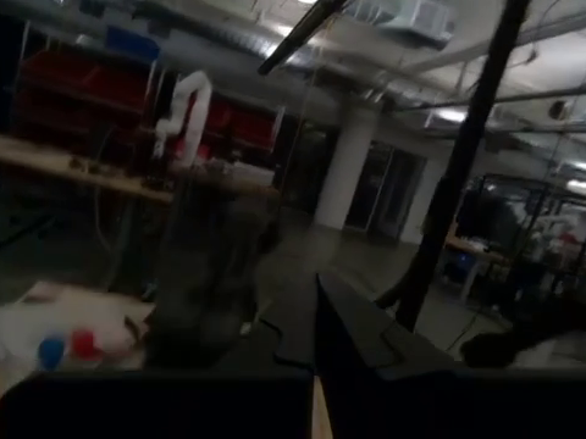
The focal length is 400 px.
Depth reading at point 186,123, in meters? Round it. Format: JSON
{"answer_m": 2.6}

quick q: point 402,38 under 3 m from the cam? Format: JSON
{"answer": false}

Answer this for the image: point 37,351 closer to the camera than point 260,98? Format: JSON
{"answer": true}

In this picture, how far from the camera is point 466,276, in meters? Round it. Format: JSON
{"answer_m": 4.8}

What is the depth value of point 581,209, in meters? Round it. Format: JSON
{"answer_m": 4.3}

